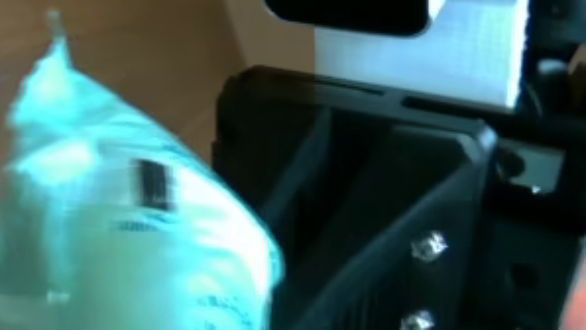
Report the depth value at the point at (238,122). Approx. 0.156m.
Report the depth value at the point at (514,42). Approx. 0.151m.
Report the depth value at the point at (524,311). Approx. 0.158m.
Report the depth value at the point at (274,77). Approx. 0.168m.
Report the depth value at the point at (170,65). Approx. 0.651m.
Report the depth value at the point at (177,268). Approx. 0.077m.
